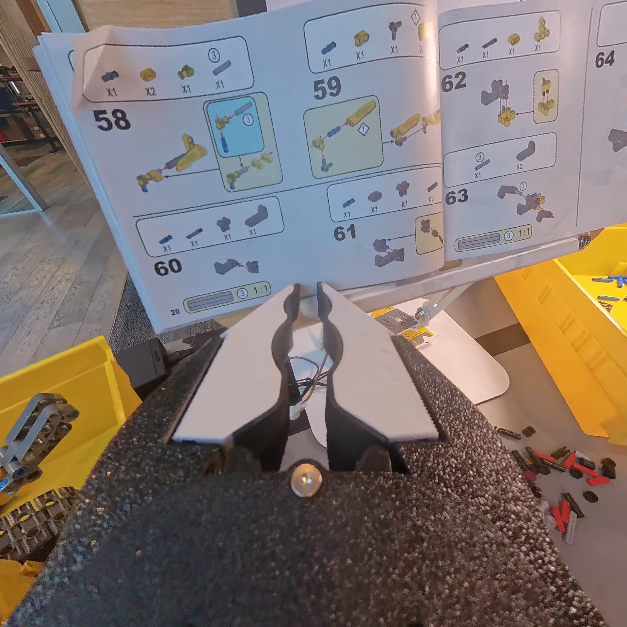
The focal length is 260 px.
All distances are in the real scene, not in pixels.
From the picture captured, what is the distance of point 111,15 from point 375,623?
204 millimetres

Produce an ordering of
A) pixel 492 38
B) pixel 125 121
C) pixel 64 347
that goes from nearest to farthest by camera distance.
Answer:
1. pixel 125 121
2. pixel 492 38
3. pixel 64 347

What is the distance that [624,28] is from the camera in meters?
0.152

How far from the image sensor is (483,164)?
0.155 meters

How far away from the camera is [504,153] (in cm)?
15.5

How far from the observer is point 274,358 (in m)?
0.089

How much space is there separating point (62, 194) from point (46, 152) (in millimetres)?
3103

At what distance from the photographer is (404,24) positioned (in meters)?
0.118

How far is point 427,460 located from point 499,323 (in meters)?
0.370

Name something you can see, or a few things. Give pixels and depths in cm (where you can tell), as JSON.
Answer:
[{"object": "thin wire", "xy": [305, 380]}, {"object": "open instruction booklet", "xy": [271, 152], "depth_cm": 12.5}]

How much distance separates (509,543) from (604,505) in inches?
10.98

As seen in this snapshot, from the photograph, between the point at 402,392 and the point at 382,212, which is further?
the point at 382,212

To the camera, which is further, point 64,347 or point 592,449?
point 64,347

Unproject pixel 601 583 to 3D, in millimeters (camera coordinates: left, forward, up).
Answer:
(-194, 177, -182)

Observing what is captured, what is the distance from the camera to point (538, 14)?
0.145m

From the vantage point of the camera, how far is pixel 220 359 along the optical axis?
8.6 centimetres

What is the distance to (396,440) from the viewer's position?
0.064 metres

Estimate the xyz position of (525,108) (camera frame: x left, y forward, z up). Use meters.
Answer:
(-0.122, 0.152, 0.118)
